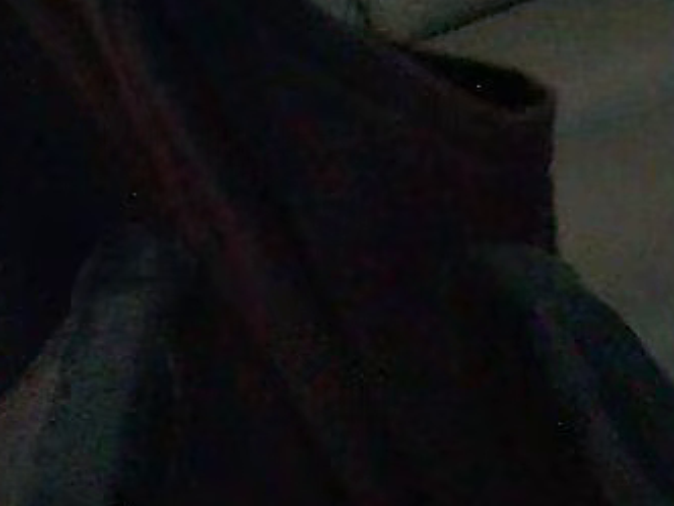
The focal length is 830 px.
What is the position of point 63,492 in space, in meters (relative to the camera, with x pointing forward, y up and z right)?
(0.058, -0.017, -0.020)

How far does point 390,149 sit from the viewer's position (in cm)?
10.2

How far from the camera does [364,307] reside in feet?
0.350

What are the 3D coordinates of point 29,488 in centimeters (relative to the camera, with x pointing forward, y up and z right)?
(5.9, -1.7, -2.2)

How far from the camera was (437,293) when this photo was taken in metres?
0.103

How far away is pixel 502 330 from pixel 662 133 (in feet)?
1.806

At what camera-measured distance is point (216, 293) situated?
101 mm

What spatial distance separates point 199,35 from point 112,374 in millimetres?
42

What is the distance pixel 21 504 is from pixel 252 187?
0.169 ft

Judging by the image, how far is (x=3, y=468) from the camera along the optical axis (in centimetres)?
6.2

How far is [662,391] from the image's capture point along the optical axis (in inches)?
2.89

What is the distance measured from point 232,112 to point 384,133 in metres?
0.019

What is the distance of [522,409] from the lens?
0.077 meters

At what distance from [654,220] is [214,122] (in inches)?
19.15

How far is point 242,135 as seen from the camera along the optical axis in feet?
0.326

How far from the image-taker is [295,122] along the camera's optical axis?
0.328 ft

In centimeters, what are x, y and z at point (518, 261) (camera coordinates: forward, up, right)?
(9.2, -0.1, 2.0)
